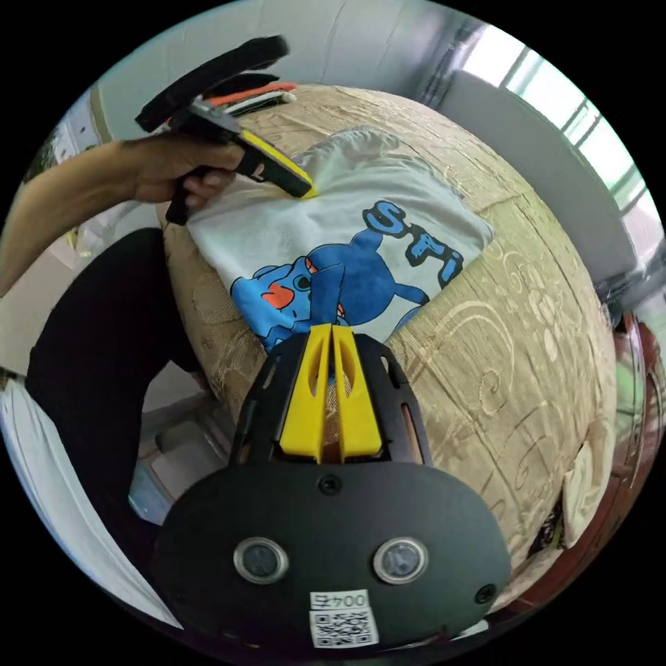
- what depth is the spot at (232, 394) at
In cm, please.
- It's about 16.5 centimeters away.
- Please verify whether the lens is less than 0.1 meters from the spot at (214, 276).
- no
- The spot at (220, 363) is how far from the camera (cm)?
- Maybe 16.7 centimeters.
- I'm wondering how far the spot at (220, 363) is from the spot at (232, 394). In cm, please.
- Around 3.1 centimeters, point to point.
